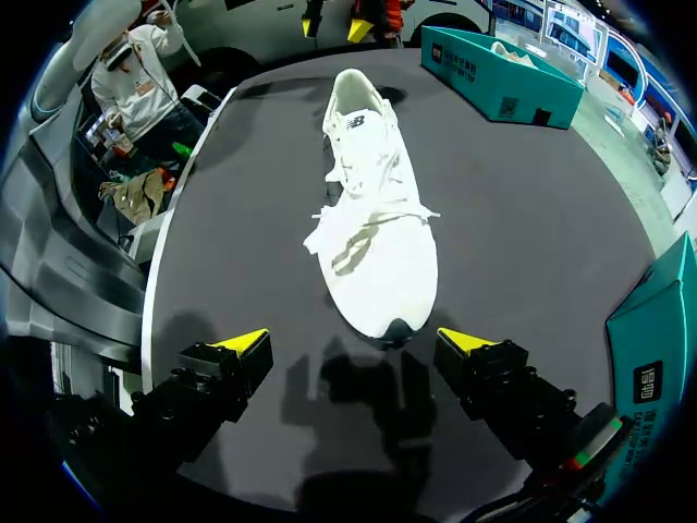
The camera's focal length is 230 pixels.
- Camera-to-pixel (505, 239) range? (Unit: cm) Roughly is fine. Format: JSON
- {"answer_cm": 23}
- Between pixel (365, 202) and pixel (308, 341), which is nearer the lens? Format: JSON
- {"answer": "pixel (365, 202)"}
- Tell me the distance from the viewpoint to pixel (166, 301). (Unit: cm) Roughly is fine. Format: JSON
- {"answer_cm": 24}
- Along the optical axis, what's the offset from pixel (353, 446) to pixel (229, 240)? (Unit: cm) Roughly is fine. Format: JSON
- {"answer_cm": 12}
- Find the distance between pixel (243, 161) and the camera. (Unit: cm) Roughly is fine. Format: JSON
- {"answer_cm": 35}
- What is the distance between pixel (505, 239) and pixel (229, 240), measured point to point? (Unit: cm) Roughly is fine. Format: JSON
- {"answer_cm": 34}
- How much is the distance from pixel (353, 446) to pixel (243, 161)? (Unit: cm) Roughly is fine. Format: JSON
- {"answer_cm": 43}
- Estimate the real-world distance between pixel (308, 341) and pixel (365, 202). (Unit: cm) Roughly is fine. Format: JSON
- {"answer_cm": 14}
